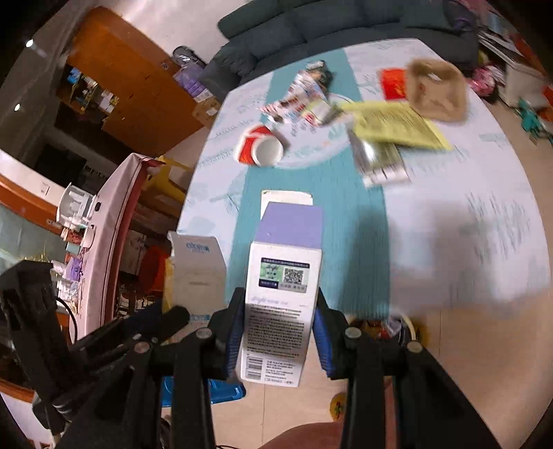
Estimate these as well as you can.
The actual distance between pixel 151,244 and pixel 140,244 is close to 0.105 meters.
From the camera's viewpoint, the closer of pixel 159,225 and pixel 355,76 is pixel 355,76.
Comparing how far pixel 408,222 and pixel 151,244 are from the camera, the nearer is pixel 408,222.
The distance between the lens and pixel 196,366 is 0.057 meters.
